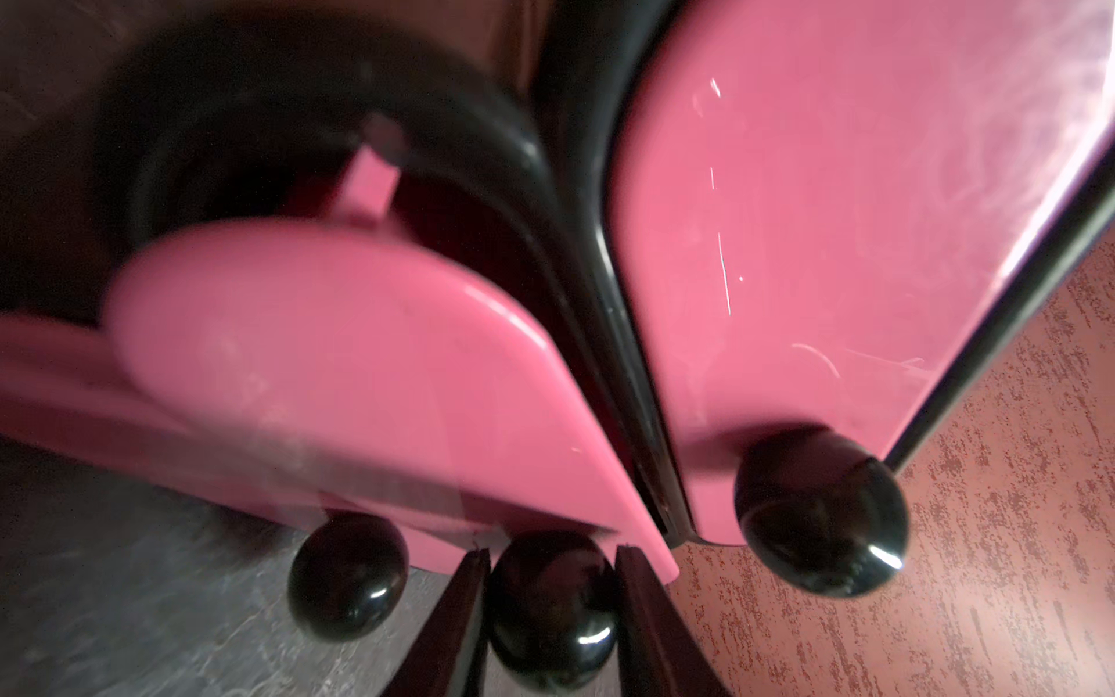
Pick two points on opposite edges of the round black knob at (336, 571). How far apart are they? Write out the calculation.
Actual size ≈ 2.9 cm
Endpoints: (298, 552), (397, 601)
Size in pixels = √((397 - 298)² + (601 - 552)²) = 110 px
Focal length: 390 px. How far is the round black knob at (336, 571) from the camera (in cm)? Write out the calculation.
Distance from the camera = focal length × actual size / size in pixels = 390 × 2.9 / 110 = 10.3 cm
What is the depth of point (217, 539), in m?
0.110
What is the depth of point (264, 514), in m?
0.118
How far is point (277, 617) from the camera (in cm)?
12.0
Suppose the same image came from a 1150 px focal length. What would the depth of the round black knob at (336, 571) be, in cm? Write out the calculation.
Distance from the camera = focal length × actual size / size in pixels = 1150 × 2.9 / 110 = 30.3 cm
